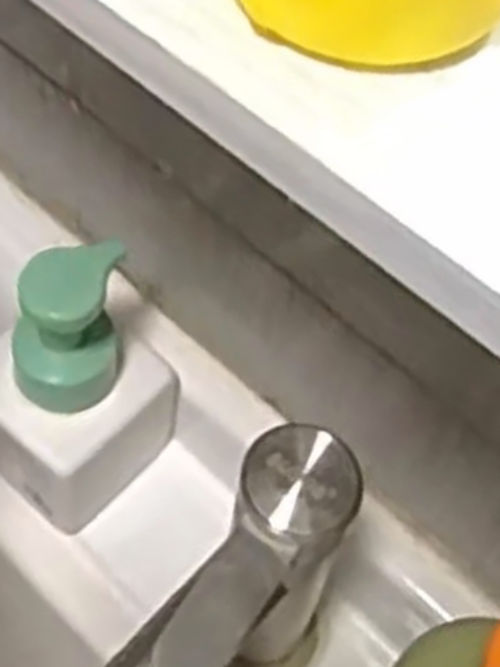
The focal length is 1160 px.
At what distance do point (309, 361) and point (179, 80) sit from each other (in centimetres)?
28.7

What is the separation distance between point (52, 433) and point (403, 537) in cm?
15.9

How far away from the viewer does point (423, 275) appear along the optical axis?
240mm

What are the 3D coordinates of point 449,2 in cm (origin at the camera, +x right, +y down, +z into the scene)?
(4.2, -6.9, 24.2)

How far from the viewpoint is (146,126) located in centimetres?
49.7

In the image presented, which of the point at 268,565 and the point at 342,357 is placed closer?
the point at 268,565

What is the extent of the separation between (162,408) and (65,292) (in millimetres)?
129

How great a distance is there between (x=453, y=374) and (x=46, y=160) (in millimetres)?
238

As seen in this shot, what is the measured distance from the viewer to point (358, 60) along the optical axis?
10.02 inches

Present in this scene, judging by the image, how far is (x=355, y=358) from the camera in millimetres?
506

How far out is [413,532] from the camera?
1.732 ft

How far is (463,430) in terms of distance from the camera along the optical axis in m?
0.484

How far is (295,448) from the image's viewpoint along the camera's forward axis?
40.6 cm

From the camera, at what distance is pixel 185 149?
485 mm

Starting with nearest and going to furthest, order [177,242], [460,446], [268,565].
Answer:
[268,565] < [460,446] < [177,242]

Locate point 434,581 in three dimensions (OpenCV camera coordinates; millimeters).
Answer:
(77, 104, 519)

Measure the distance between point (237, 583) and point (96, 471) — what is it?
0.183m

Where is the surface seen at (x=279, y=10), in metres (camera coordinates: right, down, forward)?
(0.007, -0.069, 0.244)

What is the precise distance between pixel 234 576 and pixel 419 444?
13.7 cm

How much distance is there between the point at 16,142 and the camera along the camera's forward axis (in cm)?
59.2

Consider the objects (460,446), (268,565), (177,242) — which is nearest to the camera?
(268,565)

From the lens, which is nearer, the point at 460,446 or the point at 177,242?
the point at 460,446
